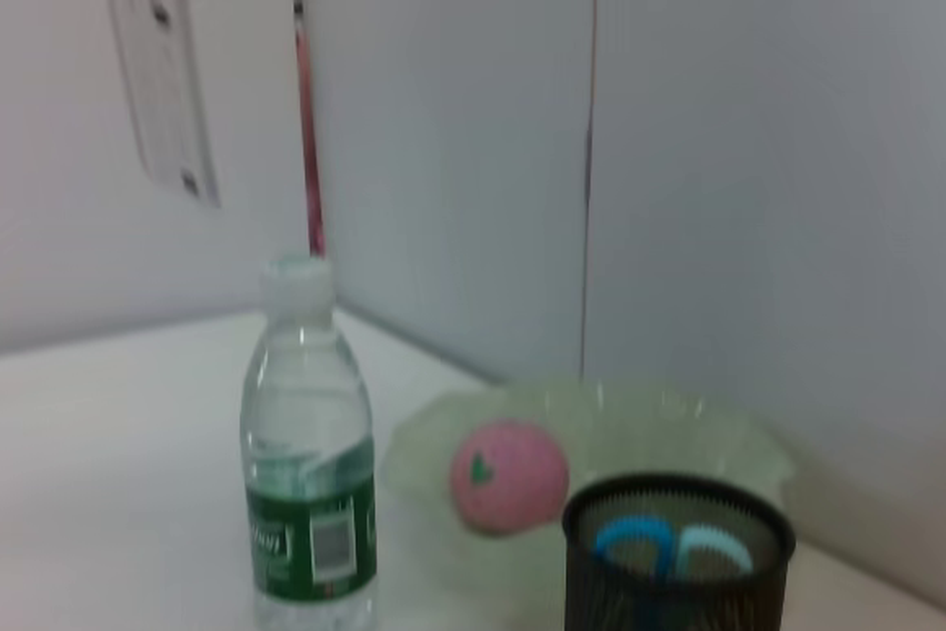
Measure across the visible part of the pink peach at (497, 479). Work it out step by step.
True size ≈ 6.7 cm
Endpoints: (451, 495), (564, 458)
Size in pixels = √((564 - 451)² + (495 - 458)²) = 119 px
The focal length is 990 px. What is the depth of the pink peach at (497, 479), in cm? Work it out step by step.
Depth = focal length · true size / size in pixels = 990 · 6.7 / 119 = 55.7 cm
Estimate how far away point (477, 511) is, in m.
0.55
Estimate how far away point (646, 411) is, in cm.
61.1
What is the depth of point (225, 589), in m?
0.52
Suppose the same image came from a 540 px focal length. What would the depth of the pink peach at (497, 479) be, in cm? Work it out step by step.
Depth = focal length · true size / size in pixels = 540 · 6.7 / 119 = 30.4 cm
